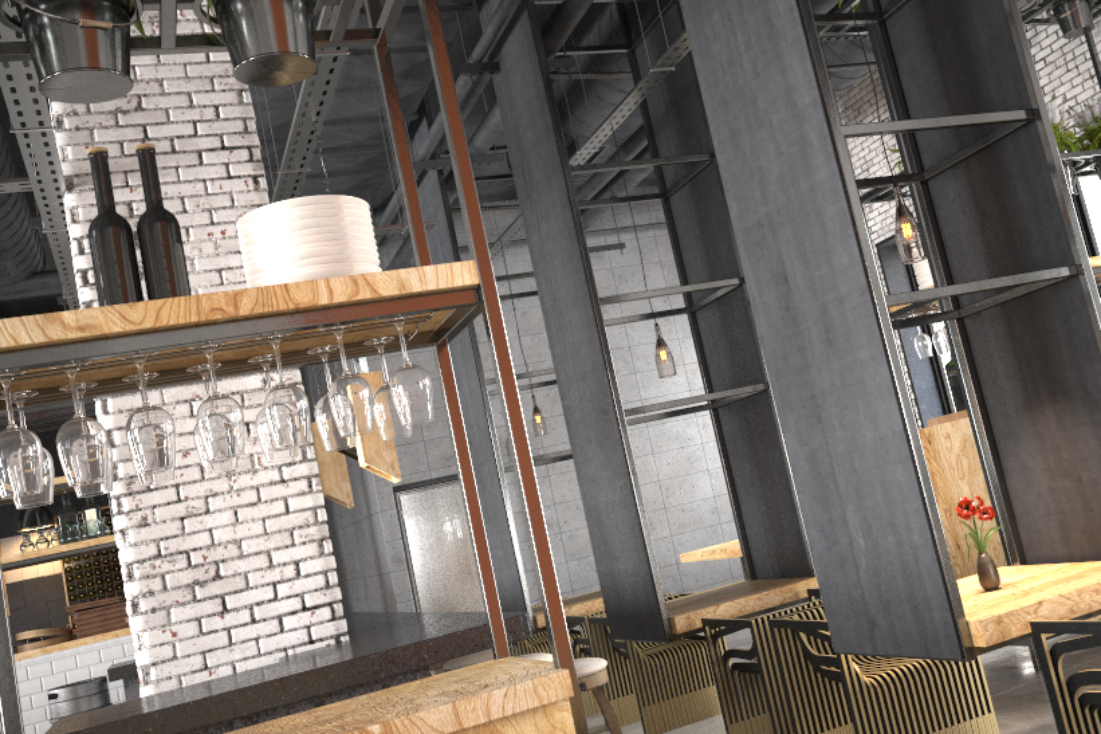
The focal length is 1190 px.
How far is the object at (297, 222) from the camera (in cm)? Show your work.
Edges: (236, 222), (372, 222)
True size ≈ 35.3 cm
Apparent size = 372 - 236 = 136 px
Distance = focal length * true size / apparent size = 1190 * 35.3 / 136 = 308.9 cm
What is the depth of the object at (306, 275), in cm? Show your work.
Edges: (246, 280), (380, 267)
True size ≈ 34.7 cm
Apparent size = sqrt((380 - 246)^2 + (280 - 267)^2) = 135 px
Distance = focal length * true size / apparent size = 1190 * 34.7 / 135 = 305.9 cm
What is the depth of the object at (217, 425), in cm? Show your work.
Edges: (211, 360), (206, 474)
True size ≈ 28.7 cm
Apparent size = sqrt((211 - 206)^2 + (474 - 360)^2) = 114 px
Distance = focal length * true size / apparent size = 1190 * 28.7 / 114 = 299.6 cm
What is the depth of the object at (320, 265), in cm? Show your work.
Edges: (243, 271), (378, 254)
True size ≈ 35.1 cm
Apparent size = sqrt((378 - 243)^2 + (271 - 254)^2) = 136 px
Distance = focal length * true size / apparent size = 1190 * 35.1 / 136 = 307.1 cm
